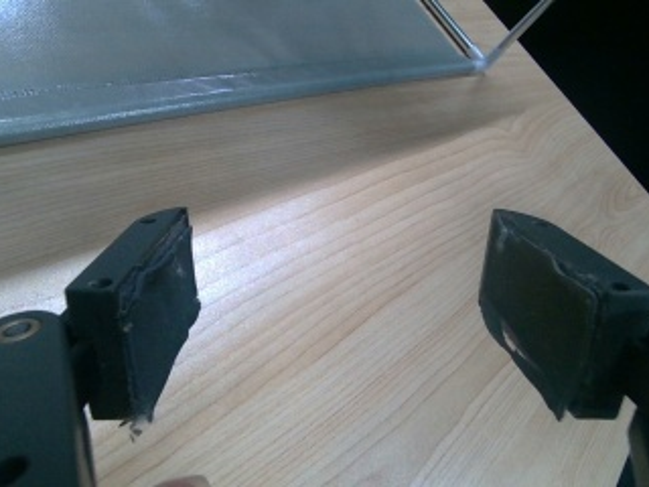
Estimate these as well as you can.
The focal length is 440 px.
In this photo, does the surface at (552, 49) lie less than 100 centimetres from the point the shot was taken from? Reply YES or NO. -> YES
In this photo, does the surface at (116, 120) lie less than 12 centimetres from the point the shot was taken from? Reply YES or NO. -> NO
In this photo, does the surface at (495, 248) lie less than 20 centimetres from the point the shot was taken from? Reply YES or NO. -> YES
